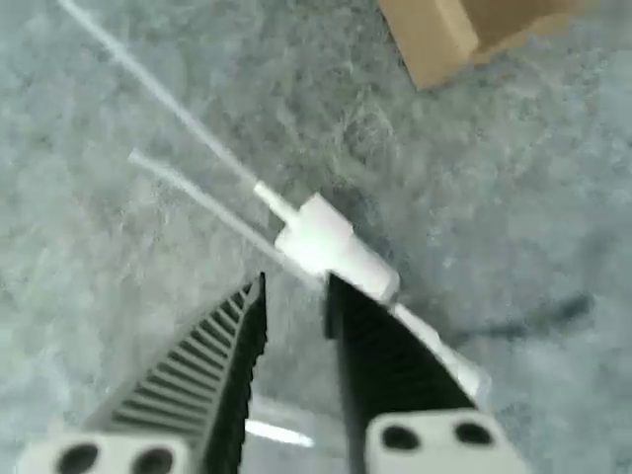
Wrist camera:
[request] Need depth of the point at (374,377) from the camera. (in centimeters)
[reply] Around 9.2 cm
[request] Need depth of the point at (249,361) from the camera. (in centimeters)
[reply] Around 10.9 cm
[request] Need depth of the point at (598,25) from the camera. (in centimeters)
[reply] Around 14.4 cm
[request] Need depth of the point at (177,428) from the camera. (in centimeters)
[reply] Around 7.8 cm
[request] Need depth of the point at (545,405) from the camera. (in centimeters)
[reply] Around 16.9 cm
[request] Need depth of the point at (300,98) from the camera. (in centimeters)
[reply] Around 15.1 cm
